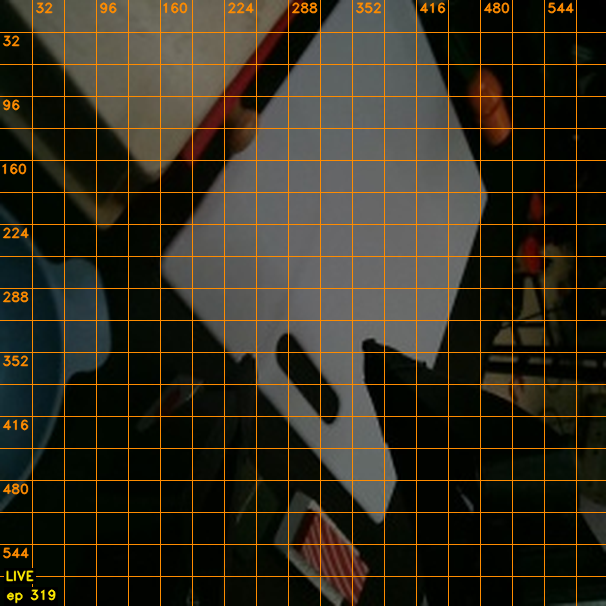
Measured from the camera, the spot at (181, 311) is 263 millimetres away.
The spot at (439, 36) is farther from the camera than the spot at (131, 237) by 223 millimetres.
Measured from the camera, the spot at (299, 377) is 324 millimetres away.
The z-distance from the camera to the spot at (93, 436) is 231 millimetres.
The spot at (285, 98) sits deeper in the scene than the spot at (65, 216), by 94 millimetres.
